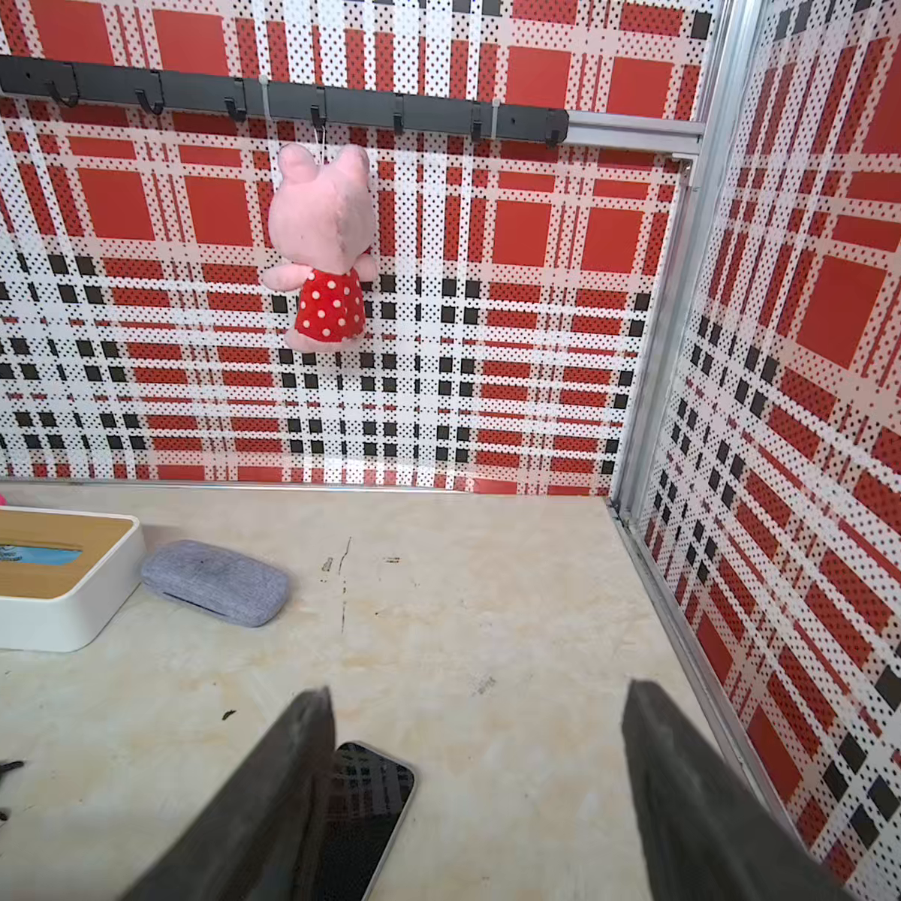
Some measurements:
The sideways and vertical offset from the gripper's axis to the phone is 80 mm to the left and 303 mm down.
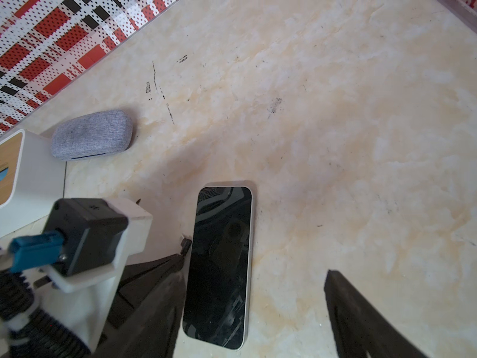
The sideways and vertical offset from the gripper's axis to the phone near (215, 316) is 39 mm to the left and 123 mm down.
